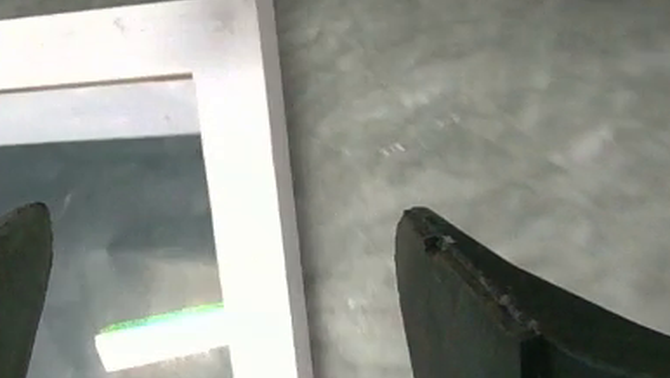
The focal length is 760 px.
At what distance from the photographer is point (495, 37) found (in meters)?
0.209

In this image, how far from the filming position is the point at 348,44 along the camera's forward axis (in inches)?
8.48

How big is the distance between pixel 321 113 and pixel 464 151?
42 millimetres

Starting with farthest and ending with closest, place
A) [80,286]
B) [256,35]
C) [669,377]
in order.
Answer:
[80,286]
[256,35]
[669,377]

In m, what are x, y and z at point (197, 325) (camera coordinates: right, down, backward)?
(-0.046, 0.045, -0.249)

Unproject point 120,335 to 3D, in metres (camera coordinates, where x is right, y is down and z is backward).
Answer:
(-0.074, 0.050, -0.255)

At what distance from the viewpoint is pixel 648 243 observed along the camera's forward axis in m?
0.220

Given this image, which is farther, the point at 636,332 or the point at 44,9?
the point at 44,9

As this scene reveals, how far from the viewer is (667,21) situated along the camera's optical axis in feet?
0.663

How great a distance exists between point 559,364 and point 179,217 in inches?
6.99

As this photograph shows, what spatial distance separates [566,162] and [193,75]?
0.349 ft

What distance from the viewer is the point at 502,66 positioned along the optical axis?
211mm

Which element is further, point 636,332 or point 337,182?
point 337,182

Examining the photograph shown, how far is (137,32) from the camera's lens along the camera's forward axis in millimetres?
203

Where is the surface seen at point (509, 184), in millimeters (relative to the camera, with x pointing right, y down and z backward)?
(49, -2, -221)

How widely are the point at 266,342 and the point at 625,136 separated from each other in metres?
0.116

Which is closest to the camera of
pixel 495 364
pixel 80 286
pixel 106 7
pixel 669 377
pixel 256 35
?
pixel 669 377

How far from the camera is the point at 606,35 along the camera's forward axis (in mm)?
205

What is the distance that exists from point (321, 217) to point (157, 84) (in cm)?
6.4

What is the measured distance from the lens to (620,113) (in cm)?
21.1

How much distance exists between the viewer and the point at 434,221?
0.446 feet

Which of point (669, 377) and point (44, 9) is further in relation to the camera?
point (44, 9)

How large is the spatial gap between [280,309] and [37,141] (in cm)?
9.4
